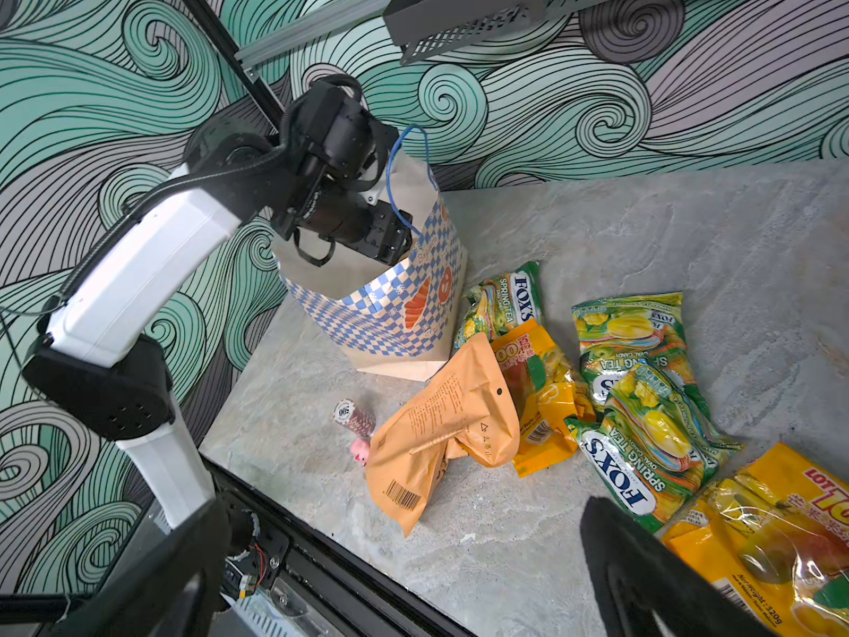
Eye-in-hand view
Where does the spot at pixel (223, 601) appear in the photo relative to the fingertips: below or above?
Below.
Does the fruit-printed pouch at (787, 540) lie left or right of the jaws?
Right.
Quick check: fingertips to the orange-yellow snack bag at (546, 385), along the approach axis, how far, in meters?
0.309 m.
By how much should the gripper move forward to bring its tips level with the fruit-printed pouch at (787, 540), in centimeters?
13.1 cm.
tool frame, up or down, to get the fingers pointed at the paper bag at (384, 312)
Down.
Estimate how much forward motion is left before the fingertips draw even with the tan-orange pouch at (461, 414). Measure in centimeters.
29.4 cm.
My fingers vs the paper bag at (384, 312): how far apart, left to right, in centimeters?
Left by 2.0 cm.
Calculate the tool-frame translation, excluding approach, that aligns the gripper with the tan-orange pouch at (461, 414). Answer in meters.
Right by 0.079 m, down by 0.229 m.
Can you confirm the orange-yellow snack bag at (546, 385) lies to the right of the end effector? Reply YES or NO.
YES.
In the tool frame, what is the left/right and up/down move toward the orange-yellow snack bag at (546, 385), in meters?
Right by 0.188 m, down by 0.199 m.
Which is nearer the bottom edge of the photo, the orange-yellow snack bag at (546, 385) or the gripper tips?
The gripper tips.
